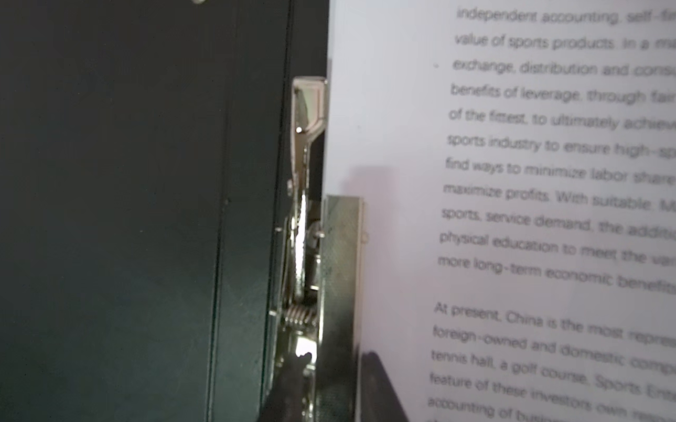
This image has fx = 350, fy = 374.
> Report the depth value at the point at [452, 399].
It's roughly 109mm from the lens.
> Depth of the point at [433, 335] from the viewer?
Depth: 108mm.
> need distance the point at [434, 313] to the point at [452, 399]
It's about 23mm.
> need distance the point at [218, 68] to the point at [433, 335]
About 105mm.
